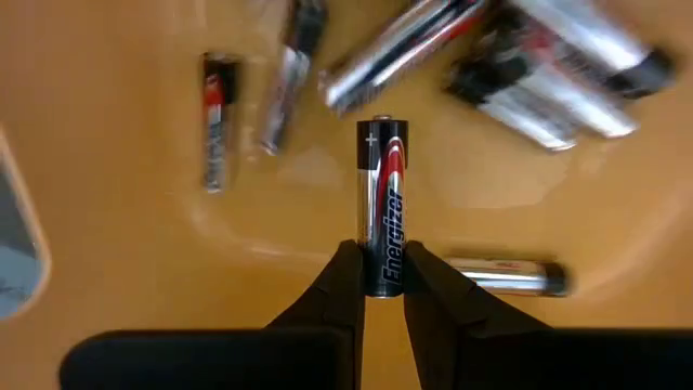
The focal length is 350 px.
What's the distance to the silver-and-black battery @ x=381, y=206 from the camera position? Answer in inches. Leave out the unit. 3.7
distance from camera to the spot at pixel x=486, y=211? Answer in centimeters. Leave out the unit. 13.6
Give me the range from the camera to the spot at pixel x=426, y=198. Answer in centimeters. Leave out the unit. 13.2
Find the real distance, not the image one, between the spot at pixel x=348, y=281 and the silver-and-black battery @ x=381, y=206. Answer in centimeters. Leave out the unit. 2.5
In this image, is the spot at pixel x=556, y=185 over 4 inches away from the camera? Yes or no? yes
